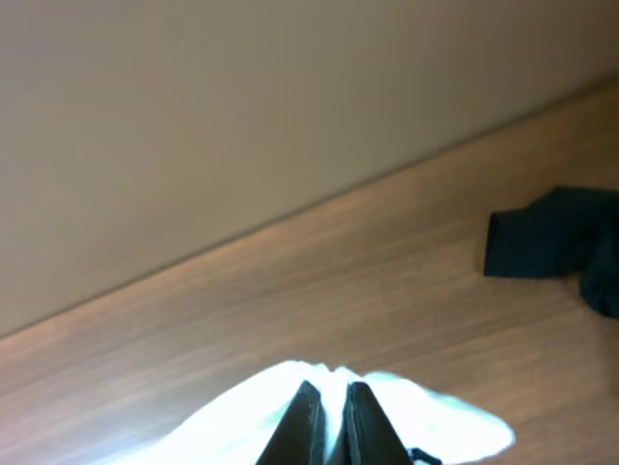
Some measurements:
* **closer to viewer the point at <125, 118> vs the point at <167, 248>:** The point at <125, 118>.
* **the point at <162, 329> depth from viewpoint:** 24.8 inches.
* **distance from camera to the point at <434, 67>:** 19.1 inches.
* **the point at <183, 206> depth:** 23.0 inches.
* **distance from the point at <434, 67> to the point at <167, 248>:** 16.5 inches.
